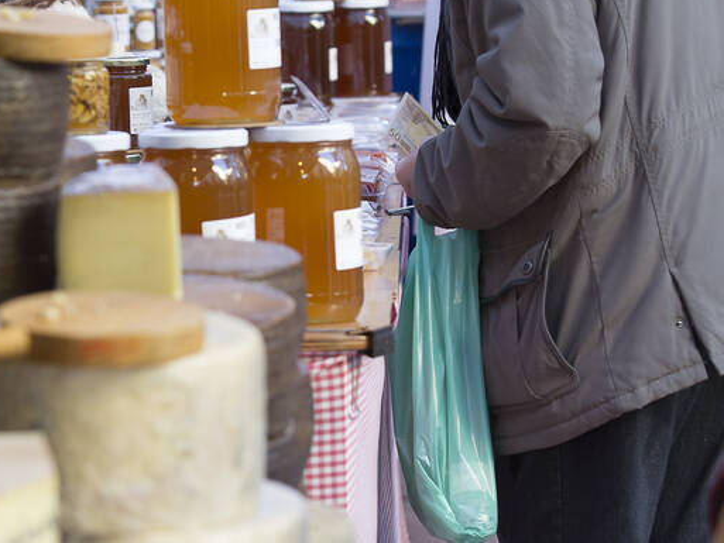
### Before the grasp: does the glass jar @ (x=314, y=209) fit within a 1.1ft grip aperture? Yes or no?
Yes.

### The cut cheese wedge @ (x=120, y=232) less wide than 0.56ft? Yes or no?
Yes.

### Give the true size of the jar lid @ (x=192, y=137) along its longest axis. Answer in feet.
Approximately 0.5ft.

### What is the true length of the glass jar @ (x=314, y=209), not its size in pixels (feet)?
It's about 0.9ft long.

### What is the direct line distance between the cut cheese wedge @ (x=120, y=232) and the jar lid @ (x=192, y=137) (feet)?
Just about 2.9ft.

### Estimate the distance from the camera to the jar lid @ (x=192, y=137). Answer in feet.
Looks like 9.3ft.

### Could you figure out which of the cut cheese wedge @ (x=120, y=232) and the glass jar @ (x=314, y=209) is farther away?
The glass jar, by depth.

